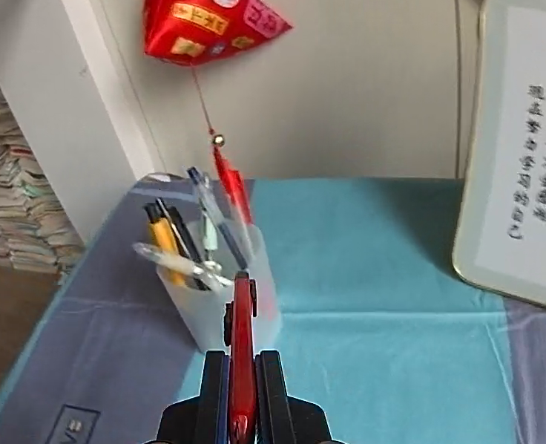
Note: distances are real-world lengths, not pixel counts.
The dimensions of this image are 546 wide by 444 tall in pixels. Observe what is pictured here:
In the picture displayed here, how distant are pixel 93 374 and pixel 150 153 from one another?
54.6 centimetres

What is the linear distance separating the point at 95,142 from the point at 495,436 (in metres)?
0.748

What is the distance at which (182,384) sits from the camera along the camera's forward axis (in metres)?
0.341

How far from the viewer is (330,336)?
0.353 meters

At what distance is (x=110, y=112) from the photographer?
0.721 m

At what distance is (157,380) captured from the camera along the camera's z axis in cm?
34.8

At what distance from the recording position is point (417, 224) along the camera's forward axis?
428mm

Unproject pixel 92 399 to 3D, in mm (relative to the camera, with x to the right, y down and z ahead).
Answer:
(-150, 148, 340)

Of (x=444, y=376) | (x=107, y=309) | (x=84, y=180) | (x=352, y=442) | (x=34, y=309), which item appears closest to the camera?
(x=352, y=442)

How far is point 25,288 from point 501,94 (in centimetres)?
138.7

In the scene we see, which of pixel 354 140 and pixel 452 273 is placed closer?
pixel 452 273

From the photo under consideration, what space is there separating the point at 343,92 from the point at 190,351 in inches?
17.73

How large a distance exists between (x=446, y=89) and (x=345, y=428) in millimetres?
497

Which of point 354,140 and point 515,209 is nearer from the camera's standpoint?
point 515,209

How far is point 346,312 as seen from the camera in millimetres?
367

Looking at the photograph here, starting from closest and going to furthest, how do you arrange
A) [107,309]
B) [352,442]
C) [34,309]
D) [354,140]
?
[352,442] → [107,309] → [354,140] → [34,309]

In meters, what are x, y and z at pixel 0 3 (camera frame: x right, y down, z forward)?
(-0.441, -0.371, 0.596)

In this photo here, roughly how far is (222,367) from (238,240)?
218 mm

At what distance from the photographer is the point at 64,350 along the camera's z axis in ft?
1.262

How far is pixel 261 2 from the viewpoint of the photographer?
557 mm

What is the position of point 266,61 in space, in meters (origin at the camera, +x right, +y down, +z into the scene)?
(-0.007, -0.237, 0.650)

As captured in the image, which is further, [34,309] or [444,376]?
[34,309]

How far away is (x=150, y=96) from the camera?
0.747 metres
